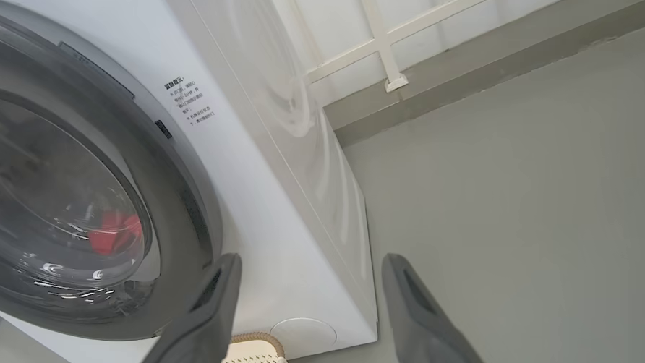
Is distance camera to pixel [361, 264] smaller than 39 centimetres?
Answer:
No.
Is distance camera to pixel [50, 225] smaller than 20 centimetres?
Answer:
No.
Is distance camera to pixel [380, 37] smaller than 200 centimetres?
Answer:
Yes.
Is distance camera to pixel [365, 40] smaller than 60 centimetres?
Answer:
No.
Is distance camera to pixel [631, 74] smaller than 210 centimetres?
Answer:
Yes.
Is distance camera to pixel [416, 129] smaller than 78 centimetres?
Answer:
No.
